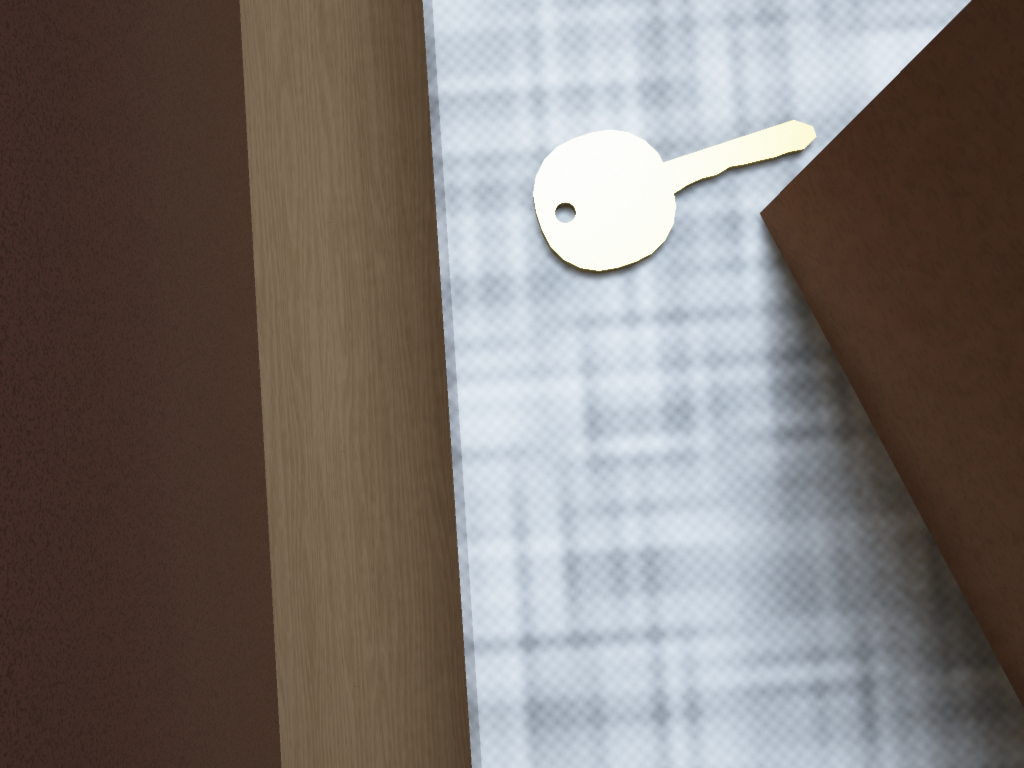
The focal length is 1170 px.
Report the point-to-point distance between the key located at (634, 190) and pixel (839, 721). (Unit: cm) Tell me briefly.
~10.6 centimetres
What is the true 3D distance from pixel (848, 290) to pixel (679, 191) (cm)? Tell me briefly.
That's roughly 4.2 centimetres.
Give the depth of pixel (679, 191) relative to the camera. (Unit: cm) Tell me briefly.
Around 22.4 centimetres.
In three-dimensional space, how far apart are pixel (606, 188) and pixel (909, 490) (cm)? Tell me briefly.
I get 8.0 centimetres.
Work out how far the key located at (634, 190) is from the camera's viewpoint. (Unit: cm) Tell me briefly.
It's 22.1 centimetres away.
